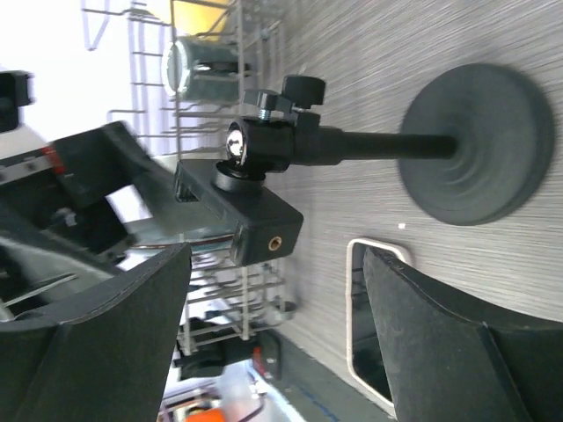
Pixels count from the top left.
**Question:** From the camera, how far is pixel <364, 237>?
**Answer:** 0.349 m or so.

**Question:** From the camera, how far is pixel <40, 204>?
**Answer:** 0.233 m or so.

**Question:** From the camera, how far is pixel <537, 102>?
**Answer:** 0.196 m or so.

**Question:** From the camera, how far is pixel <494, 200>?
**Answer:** 0.218 m or so.

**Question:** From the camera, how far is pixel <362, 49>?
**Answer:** 0.334 m or so.

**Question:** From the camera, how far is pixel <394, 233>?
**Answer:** 0.314 m or so.

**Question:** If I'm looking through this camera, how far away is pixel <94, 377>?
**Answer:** About 0.073 m.

